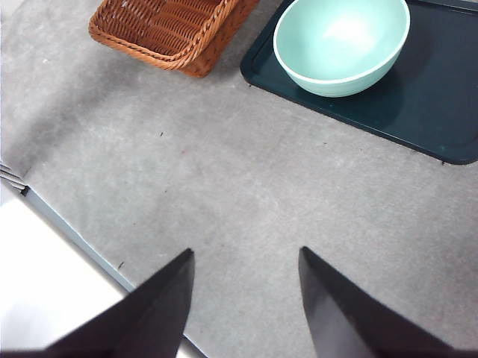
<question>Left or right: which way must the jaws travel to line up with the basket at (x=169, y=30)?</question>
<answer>left</answer>
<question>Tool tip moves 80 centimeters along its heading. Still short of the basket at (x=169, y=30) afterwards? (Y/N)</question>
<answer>N</answer>
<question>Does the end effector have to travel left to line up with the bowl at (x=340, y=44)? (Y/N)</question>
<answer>N</answer>
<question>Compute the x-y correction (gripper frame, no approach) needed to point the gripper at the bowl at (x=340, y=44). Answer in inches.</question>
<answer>right by 4.0 inches and up by 2.9 inches</answer>
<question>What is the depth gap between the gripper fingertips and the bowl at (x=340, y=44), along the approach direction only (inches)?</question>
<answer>11.2 inches</answer>
